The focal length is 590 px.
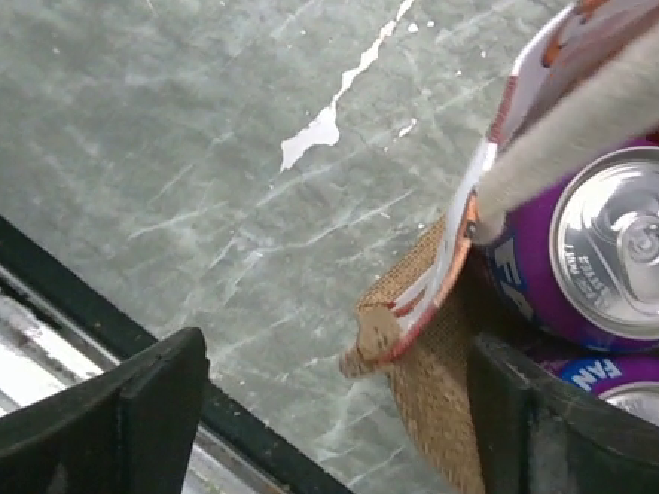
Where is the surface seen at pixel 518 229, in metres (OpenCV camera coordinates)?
(0.055, -0.005, 0.169)

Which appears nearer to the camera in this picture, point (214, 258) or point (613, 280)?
point (613, 280)

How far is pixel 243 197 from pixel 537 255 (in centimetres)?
16.0

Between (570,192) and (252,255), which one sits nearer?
(570,192)

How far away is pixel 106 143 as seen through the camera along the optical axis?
11.48 inches

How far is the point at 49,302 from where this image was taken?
29.5 centimetres

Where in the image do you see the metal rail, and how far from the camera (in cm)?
[21,307], 29.3 cm

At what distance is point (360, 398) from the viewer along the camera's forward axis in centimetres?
27.9

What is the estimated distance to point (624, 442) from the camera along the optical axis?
75mm

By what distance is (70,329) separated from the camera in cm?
29.3

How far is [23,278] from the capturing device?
296 mm

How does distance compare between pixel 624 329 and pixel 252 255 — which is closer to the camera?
pixel 624 329

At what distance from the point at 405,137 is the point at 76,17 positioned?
0.559ft

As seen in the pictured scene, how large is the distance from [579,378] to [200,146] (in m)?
0.202

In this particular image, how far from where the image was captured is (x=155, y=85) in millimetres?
290

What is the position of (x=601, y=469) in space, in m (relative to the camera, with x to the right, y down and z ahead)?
(0.034, 0.028, 0.070)

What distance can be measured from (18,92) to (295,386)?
0.197 m

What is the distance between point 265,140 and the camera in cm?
28.5
